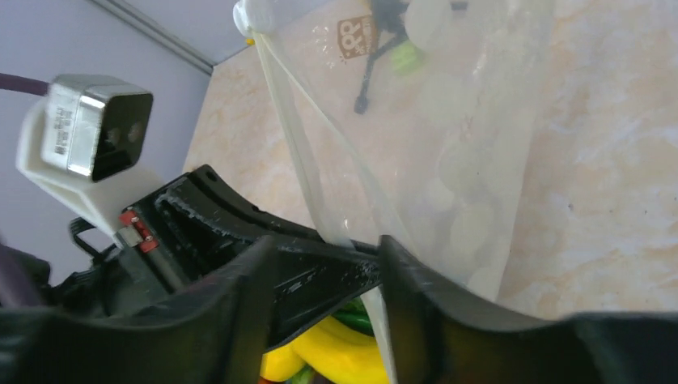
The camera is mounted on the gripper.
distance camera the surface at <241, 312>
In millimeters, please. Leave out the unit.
89
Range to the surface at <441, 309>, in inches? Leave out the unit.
2.9
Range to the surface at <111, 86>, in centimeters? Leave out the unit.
15.5
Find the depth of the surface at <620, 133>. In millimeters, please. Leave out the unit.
273
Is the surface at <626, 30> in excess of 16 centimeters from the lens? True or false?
True
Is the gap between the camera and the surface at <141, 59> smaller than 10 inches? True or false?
False
